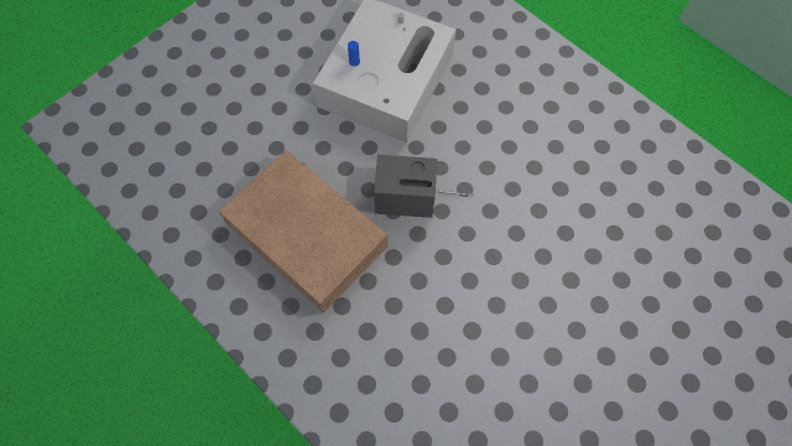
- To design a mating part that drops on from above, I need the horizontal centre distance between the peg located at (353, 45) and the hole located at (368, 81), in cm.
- 4.1 cm
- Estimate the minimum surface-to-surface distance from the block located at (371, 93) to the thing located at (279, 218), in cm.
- 10.9 cm
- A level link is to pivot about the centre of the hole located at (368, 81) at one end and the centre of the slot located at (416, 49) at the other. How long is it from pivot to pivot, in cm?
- 9.4 cm
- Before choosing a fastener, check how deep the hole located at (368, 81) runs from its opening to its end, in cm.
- 0.3 cm
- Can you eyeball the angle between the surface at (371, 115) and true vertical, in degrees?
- 0 deg
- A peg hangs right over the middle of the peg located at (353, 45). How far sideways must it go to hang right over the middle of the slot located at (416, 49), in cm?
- 9.8 cm
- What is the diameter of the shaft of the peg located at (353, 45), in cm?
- 1.7 cm
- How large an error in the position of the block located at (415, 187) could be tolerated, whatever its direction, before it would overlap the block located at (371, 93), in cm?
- 6.3 cm
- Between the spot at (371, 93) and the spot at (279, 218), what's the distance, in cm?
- 23.5 cm
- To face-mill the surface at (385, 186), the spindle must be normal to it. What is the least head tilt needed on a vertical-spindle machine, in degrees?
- 2 deg
